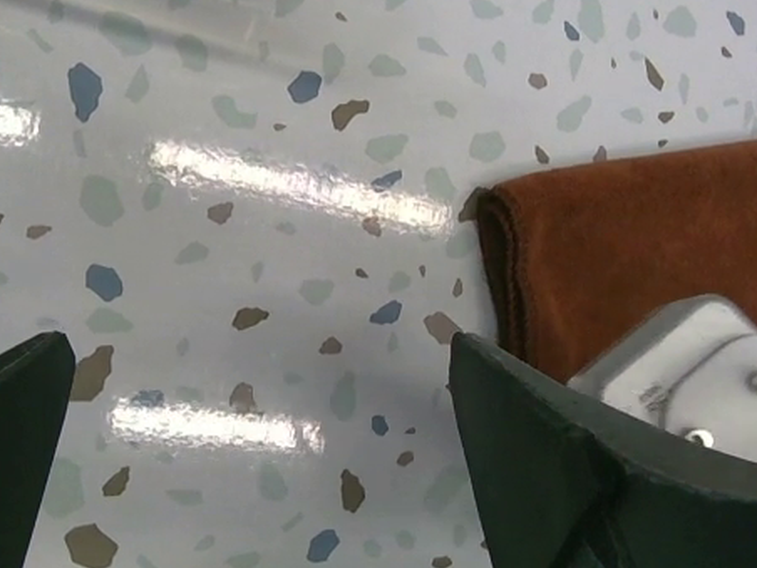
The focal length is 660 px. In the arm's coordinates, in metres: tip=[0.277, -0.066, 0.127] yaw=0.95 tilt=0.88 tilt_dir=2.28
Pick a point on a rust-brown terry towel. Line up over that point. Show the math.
Rust-brown terry towel: at (593, 245)
Going straight down, the gripper lands at: (186, 300)
Offset right in the picture: about 0.194 m
Offset up in the picture: about 0.022 m
Picture right, in the arm's axes = (cos(yaw), sin(yaw)) = (cos(0.95), sin(0.95)) = (0.582, 0.813)
Picture up, in the arm's axes = (-sin(yaw), cos(yaw)) = (-0.813, 0.582)
Move = offset right * picture right + offset up * picture up = 0.194 * (0.582, 0.813) + 0.022 * (-0.813, 0.582) = (0.095, 0.171) m
Target = tip + move = (0.277, -0.066) + (0.095, 0.171) = (0.372, 0.105) m
Distance to move = sqrt(0.095^2 + 0.171^2) = 0.196 m
Lined up before the move (within 0.02 m)? 0.196 >= 0.02, so no
